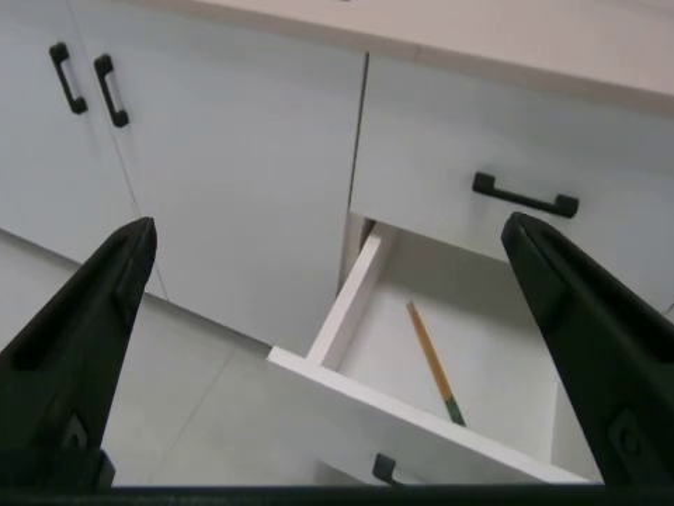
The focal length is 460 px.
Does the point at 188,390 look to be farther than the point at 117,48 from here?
Yes

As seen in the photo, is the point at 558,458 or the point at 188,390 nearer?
the point at 558,458

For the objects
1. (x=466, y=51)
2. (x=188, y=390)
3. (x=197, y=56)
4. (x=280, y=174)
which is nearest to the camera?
(x=466, y=51)

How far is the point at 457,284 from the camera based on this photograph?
0.750 meters

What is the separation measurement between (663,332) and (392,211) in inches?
19.37

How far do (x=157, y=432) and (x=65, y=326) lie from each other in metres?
0.908

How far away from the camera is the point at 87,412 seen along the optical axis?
8.1 cm

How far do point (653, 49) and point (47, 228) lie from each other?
1.052 meters

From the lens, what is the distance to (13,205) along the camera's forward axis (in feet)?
3.069

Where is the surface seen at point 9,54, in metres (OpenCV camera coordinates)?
(-0.482, -0.293, 0.637)

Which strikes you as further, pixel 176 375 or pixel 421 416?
pixel 176 375

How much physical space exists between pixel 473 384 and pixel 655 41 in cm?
44.0

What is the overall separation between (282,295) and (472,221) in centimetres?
35.8

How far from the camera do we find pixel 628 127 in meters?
0.423

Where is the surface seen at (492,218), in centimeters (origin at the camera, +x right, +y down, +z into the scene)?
(17.4, -3.9, 53.5)

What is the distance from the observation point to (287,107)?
527 millimetres

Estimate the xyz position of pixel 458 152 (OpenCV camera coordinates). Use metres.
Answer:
(0.126, -0.105, 0.494)

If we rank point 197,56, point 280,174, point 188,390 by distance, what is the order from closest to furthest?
point 197,56 → point 280,174 → point 188,390

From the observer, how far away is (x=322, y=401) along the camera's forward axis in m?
0.462

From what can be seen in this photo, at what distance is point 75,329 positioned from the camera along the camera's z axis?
0.084m

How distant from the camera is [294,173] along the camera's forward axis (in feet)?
1.938

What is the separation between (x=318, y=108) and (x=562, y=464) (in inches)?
19.80

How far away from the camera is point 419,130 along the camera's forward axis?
1.612 ft
